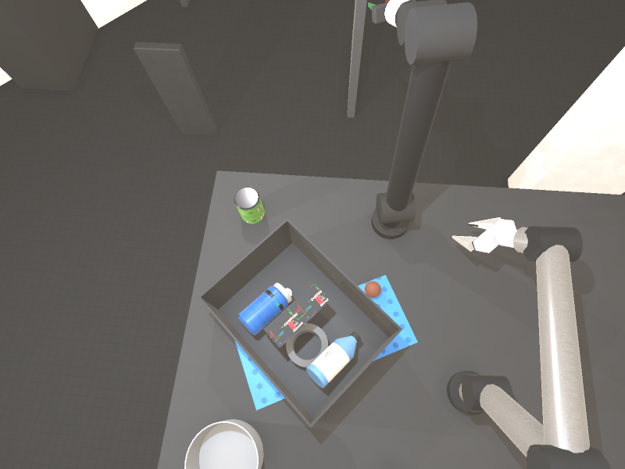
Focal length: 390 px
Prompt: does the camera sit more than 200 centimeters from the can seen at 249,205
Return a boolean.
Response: False

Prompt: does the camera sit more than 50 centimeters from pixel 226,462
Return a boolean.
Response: True

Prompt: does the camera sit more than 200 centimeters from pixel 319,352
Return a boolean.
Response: False

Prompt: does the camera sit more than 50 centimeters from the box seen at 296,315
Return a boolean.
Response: True

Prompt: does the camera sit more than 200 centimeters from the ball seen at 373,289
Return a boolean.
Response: False

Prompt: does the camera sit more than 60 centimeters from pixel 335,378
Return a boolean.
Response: True

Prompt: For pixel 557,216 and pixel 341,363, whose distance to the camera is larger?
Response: pixel 557,216

